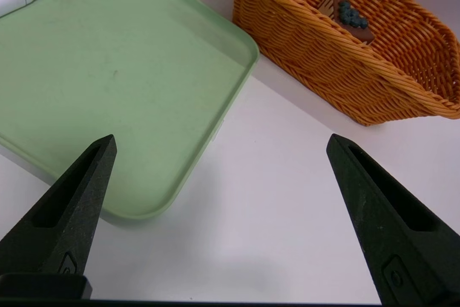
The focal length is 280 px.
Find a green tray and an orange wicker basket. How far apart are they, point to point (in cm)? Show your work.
Green tray: pixel (80, 70), depth ≈ 24.6 cm
Orange wicker basket: pixel (392, 80), depth ≈ 26.5 cm
Gap across the image ≈ 29.4 cm
Depth gap = 26.5 − 24.6 = 1.9 cm
Straight-line distance = √(gap across the image² + depth gap²) = √(29.4² + 1.9²) = 29.5 cm
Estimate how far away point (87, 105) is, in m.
0.234
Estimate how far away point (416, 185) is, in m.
0.337
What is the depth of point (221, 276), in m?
0.209
